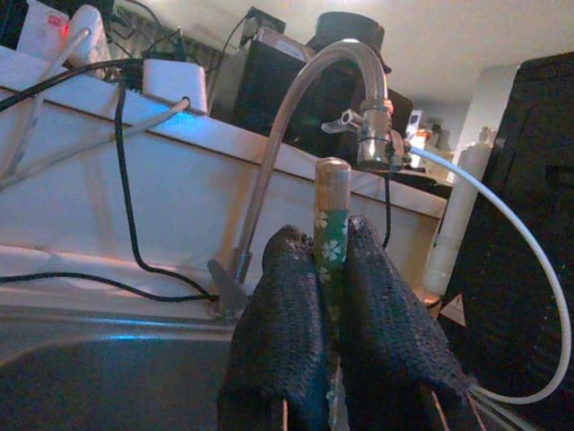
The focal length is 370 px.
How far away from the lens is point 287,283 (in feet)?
0.23

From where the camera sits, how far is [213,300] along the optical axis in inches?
18.86

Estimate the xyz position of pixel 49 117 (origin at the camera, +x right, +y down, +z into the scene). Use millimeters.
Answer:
(-249, -104, 373)

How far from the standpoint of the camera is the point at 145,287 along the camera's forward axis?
44.8cm

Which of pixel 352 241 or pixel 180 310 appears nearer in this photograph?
pixel 352 241

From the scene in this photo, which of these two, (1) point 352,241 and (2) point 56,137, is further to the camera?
(2) point 56,137

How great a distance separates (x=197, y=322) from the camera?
16.91 inches

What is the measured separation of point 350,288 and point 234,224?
0.43 meters

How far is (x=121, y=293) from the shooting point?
0.44 metres

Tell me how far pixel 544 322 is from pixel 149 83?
1.701 ft

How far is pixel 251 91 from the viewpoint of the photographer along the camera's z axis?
1.661ft

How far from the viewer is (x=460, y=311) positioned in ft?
1.74

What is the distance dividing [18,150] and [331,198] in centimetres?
40.5

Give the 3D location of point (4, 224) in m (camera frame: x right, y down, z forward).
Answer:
(-0.301, 0.006, 0.381)

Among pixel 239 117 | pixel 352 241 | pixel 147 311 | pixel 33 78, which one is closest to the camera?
pixel 352 241

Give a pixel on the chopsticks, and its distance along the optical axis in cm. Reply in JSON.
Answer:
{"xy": [331, 211], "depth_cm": 7.8}

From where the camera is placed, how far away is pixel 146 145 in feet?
1.41
